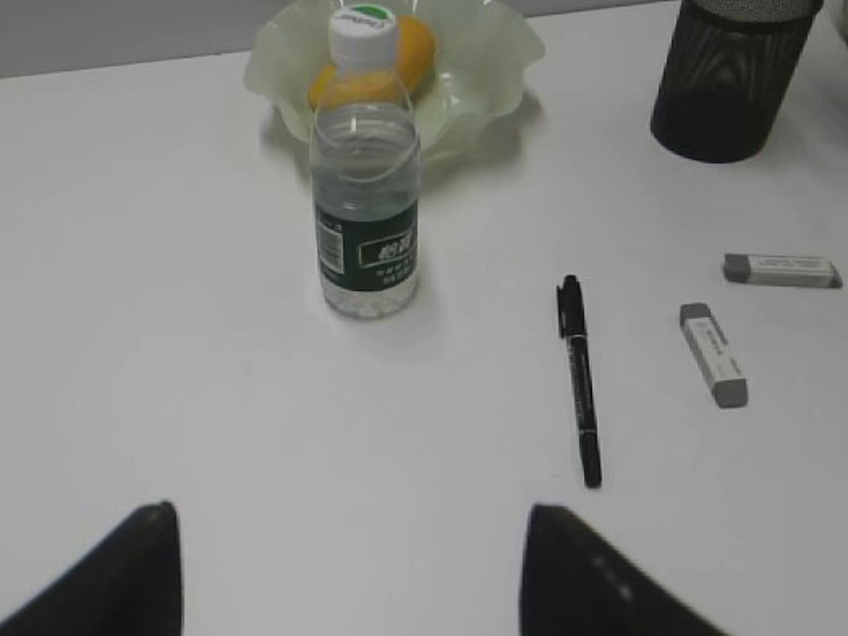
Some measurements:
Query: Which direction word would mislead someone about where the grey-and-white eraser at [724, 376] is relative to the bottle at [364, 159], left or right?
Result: left
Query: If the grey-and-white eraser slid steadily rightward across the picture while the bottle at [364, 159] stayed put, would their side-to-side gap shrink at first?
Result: no
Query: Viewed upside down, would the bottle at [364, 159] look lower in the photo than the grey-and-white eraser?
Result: yes
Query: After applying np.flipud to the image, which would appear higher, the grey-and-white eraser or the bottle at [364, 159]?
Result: the grey-and-white eraser
